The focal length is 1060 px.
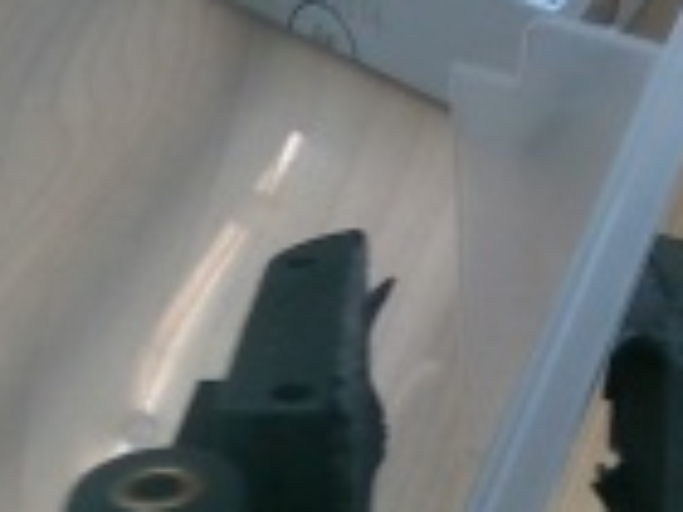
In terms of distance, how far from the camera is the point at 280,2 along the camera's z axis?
222 mm

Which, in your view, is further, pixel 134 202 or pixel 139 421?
pixel 134 202

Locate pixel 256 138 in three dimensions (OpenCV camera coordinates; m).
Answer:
(-0.017, -0.023, 0.217)

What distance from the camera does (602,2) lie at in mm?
193

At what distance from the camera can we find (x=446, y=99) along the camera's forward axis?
212mm

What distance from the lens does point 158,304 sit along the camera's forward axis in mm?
199

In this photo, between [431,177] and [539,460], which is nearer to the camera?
[539,460]

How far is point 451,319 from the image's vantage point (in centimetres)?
19.1

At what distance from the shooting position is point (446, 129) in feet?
0.700

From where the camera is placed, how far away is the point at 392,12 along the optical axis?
20.2 centimetres

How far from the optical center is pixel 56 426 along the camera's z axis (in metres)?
0.188

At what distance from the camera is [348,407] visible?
0.268 ft

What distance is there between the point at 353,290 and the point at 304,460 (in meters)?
0.024

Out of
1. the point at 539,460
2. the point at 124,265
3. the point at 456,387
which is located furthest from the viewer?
the point at 124,265

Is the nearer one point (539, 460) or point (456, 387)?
point (539, 460)

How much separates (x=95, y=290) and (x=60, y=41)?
2.53 inches

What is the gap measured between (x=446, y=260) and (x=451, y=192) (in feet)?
0.050

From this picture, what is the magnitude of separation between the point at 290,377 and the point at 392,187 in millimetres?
127

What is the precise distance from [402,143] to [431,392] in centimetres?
5.5

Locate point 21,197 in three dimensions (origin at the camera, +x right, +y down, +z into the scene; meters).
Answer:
(-0.062, -0.011, 0.215)

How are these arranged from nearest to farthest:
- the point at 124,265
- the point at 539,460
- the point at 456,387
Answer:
1. the point at 539,460
2. the point at 456,387
3. the point at 124,265

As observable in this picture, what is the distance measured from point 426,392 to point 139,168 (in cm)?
7.6

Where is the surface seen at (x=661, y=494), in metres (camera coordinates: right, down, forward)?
(0.028, 0.021, 0.090)
